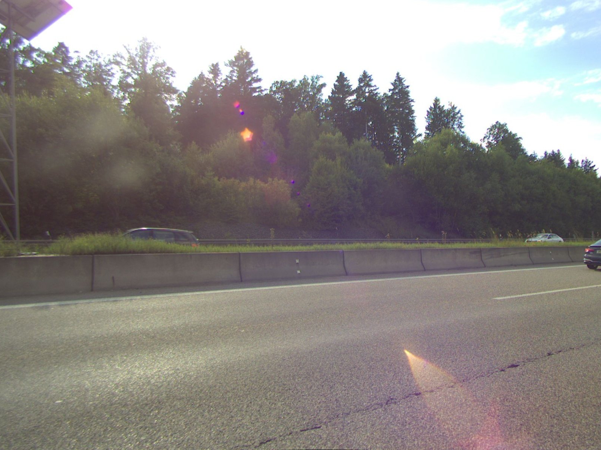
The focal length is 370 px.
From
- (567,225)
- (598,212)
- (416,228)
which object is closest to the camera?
(416,228)

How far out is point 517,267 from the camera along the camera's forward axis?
551 inches

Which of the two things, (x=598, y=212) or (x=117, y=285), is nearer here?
(x=117, y=285)

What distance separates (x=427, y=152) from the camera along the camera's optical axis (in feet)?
149

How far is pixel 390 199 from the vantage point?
149 ft

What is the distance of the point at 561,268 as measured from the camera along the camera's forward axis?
13862 millimetres

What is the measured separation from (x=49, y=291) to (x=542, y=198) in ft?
203

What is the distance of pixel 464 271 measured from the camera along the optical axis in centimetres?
1248

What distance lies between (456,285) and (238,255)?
5.99 meters

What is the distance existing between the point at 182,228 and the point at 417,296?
27.1 m

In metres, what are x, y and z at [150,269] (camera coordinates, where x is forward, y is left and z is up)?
(9.54, 3.74, -1.08)

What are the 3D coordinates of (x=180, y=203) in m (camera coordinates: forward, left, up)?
(33.04, 10.37, 1.78)

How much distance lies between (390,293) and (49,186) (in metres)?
26.5

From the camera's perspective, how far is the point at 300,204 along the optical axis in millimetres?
39939

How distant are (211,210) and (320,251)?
24.8 metres

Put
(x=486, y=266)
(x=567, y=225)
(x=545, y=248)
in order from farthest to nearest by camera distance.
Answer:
(x=567, y=225) > (x=545, y=248) > (x=486, y=266)

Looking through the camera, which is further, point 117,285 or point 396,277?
point 396,277

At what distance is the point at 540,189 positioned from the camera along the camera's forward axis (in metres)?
53.0

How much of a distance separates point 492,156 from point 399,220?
1891 cm

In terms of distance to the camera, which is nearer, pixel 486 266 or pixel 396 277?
pixel 396 277

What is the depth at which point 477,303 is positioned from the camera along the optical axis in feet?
23.7

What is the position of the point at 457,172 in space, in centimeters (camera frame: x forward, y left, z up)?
(4608, -2009, 651)

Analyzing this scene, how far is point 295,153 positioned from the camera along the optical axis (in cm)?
5683
